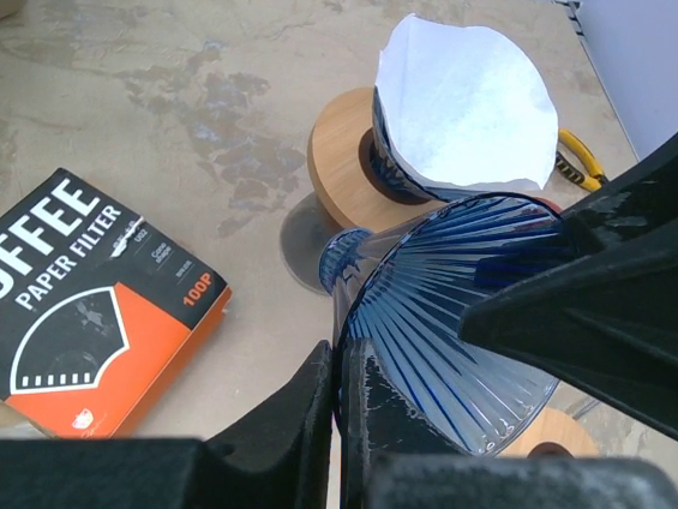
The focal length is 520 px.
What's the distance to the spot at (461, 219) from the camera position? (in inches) Around 6.6 inches.
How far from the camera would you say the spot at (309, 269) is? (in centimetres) Around 43.4 centimetres.
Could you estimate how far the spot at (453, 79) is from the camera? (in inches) Around 10.8 inches.
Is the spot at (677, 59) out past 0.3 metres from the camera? Yep.
